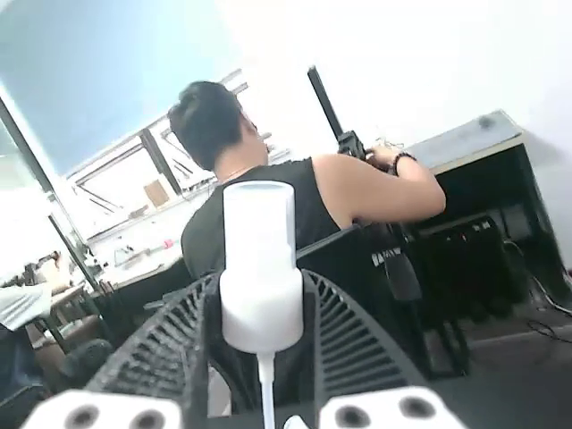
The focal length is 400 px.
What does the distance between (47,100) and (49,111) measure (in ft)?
0.228

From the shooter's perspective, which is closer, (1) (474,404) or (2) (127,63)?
(1) (474,404)

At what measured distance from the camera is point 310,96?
182.8cm

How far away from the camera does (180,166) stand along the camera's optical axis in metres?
2.453

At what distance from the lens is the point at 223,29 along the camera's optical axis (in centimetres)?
196.1

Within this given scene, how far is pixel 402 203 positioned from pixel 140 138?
2.045 m

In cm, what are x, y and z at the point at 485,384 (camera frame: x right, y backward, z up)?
(22.1, -43.7, -18.5)

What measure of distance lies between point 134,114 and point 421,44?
1.651 metres

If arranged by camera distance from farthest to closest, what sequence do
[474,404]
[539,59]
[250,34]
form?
[250,34] → [539,59] → [474,404]

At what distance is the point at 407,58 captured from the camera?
5.151ft

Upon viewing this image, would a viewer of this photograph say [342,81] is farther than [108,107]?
No

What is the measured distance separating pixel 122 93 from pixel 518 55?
1999 millimetres

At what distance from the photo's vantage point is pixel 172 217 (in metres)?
2.653

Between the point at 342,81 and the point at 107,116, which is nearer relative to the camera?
the point at 342,81

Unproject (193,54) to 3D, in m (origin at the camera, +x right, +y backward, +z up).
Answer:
(-0.442, -2.091, 0.809)

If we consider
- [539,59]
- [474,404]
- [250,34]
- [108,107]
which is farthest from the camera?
[108,107]

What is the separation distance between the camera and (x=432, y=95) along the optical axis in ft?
5.205

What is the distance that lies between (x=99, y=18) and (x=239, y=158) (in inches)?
73.74

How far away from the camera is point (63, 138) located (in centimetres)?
272.2

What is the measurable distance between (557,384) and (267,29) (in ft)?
5.655

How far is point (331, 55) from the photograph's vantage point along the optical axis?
1701mm

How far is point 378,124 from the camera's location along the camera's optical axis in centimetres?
173.1

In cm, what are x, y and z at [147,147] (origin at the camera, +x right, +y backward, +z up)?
(-81.0, -248.8, 39.5)
